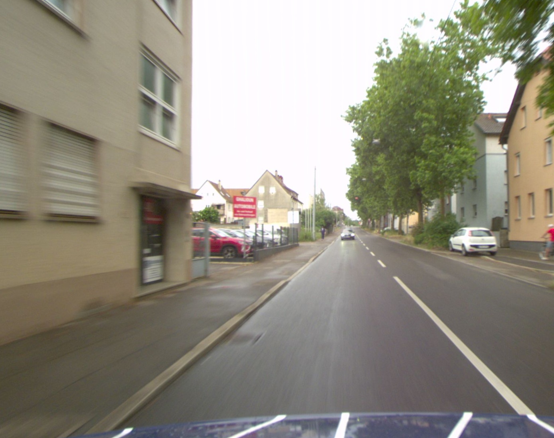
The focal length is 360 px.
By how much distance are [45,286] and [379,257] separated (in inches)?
639

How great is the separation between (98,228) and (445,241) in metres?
19.9

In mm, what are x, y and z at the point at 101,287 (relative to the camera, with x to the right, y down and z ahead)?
(-2980, 1229, 7109)

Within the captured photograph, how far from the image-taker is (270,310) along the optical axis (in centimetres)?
782

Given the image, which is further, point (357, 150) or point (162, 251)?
point (357, 150)

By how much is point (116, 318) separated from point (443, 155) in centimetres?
2024

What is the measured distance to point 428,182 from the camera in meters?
21.5

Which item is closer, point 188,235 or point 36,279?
point 36,279

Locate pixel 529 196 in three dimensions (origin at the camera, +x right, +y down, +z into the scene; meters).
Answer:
(16.25, -1.49, 20.66)

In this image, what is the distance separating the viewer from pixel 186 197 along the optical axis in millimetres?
10375

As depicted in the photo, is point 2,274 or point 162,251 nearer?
point 2,274

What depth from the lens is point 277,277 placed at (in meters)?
12.7

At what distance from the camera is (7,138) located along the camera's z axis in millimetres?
5568

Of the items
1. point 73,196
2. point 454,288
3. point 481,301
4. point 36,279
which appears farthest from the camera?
point 454,288

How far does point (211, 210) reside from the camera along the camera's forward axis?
70246 millimetres

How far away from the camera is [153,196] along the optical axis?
27.3 feet

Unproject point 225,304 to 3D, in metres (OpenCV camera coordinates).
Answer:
(-1.03, 1.88, 8.21)

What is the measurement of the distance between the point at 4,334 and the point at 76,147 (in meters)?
3.00

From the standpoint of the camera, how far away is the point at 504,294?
302 inches

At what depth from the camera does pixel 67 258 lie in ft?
20.9

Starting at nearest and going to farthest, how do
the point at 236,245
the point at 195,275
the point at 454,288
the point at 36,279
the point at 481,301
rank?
the point at 36,279 < the point at 481,301 < the point at 454,288 < the point at 195,275 < the point at 236,245

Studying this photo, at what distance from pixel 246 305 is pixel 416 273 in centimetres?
697

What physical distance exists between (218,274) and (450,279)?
8305 mm
